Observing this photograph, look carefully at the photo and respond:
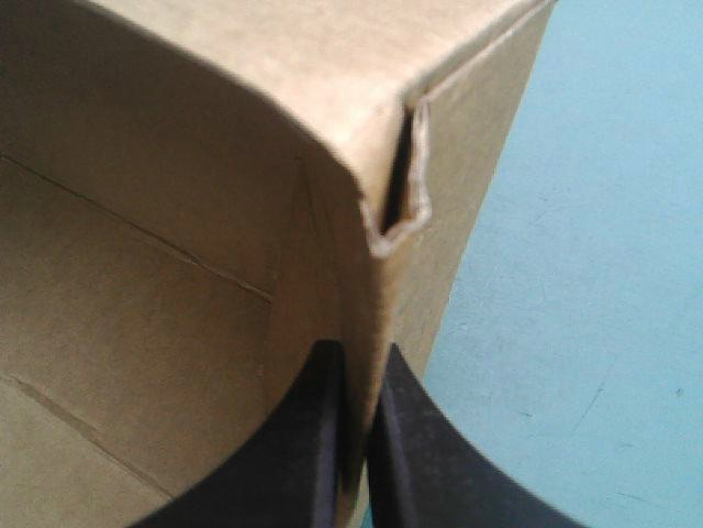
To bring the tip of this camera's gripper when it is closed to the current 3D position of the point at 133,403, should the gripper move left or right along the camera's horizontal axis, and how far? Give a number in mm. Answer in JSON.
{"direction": "left", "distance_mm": 86}

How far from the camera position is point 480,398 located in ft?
0.856

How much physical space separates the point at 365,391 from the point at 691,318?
0.250 m

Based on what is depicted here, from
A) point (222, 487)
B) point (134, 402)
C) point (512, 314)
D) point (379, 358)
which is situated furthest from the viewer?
point (512, 314)

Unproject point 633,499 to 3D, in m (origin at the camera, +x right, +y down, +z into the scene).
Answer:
(0.124, 0.114, 0.240)

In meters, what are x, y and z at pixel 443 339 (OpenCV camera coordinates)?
(0.047, 0.051, 0.275)

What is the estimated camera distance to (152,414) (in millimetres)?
211

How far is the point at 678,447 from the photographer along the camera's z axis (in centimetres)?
25.0

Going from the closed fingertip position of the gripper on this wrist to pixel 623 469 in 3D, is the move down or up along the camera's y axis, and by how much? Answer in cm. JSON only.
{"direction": "down", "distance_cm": 7.1}

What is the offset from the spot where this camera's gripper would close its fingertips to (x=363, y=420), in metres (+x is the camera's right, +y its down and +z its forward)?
(0.001, 0.001, -0.023)

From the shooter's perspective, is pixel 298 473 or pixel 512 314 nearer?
pixel 298 473

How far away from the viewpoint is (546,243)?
0.301 m

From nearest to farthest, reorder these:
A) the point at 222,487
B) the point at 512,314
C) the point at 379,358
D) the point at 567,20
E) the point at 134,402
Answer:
the point at 222,487 < the point at 379,358 < the point at 134,402 < the point at 512,314 < the point at 567,20

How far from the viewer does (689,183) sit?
0.319 meters

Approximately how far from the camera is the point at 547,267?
0.294m

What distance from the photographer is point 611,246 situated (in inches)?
11.80

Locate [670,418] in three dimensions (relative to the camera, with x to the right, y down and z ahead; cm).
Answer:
(15.0, 8.4, 25.6)

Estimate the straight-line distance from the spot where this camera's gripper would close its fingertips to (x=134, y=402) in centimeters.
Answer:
12.9

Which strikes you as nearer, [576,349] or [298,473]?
[298,473]

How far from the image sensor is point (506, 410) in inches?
10.17

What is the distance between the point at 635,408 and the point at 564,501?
5.7cm

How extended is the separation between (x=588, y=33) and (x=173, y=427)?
35.4 centimetres

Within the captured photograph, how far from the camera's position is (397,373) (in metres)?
0.102

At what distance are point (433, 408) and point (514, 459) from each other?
0.183 m

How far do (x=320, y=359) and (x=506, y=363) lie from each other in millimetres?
186

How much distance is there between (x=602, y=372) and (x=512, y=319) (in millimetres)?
48

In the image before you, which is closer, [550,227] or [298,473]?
[298,473]
